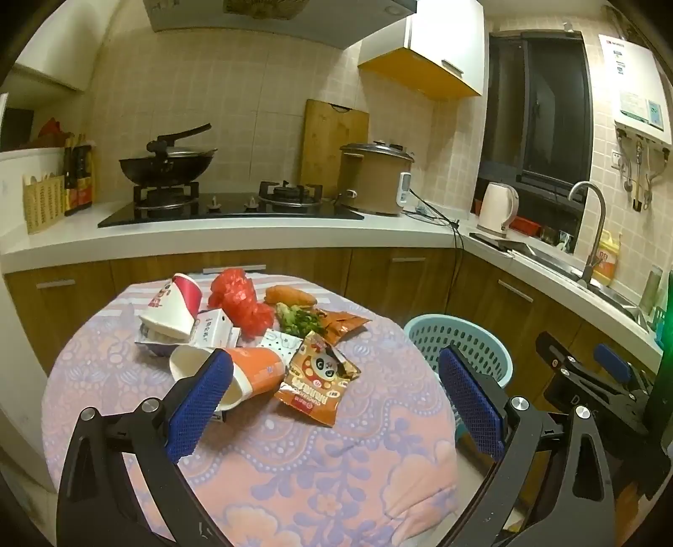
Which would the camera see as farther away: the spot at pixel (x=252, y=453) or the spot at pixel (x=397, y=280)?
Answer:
spot at pixel (x=397, y=280)
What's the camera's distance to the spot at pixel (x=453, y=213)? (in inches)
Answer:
51.0
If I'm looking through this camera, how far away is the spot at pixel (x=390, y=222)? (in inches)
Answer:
30.2
